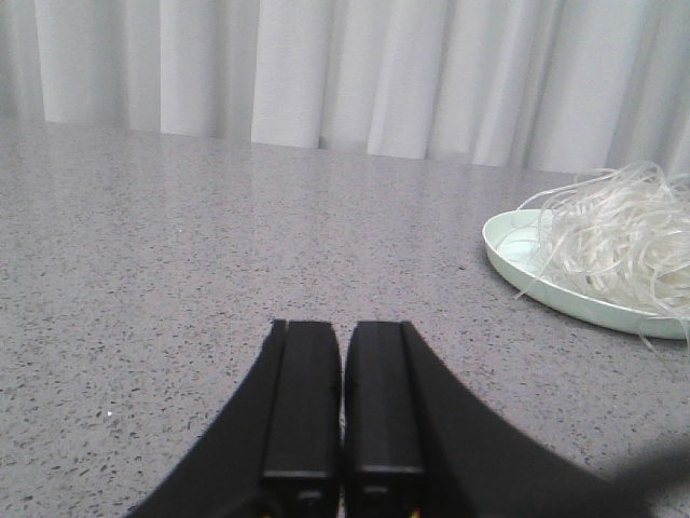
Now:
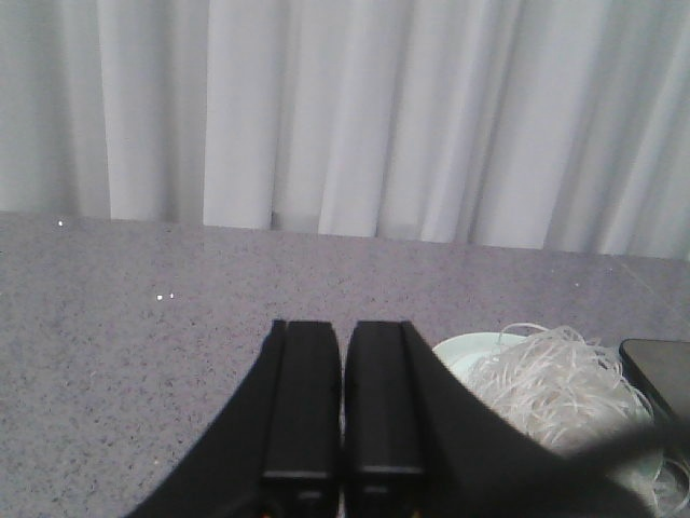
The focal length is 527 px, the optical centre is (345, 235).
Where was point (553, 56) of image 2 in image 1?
out of view
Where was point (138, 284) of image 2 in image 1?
[189, 174]
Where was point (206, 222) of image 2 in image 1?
[254, 143]
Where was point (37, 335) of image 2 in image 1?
[90, 197]
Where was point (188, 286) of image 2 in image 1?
[238, 178]
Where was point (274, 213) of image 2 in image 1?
[321, 136]
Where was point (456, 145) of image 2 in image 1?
[512, 55]
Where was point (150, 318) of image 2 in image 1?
[202, 194]
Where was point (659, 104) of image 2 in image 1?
out of view
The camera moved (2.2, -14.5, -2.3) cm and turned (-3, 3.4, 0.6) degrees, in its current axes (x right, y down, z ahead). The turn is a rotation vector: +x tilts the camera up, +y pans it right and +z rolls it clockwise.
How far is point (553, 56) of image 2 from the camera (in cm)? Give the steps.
Same point in image 1: out of view, so can't triangulate
Depth ≈ 66.6 cm
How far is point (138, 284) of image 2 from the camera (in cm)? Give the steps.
Same point in image 1: (189, 174)
Lens distortion: small
Corrected for the turn = (189, 174) rotated by (3, -3.4, -0.6) degrees = (152, 146)
Parallax in y = 146 - 284 = -138 px
Pixels from centre = 146 - 235 = -89 px
Depth = (focal length * move down - pixels from centre * move ahead) / parallax = (527 * (-14.5) - (-89) * (-2.3)) / (-138) = (-7641.5 - 204.7) / (-138) = -7846.2 / (-138) = 56.9 cm
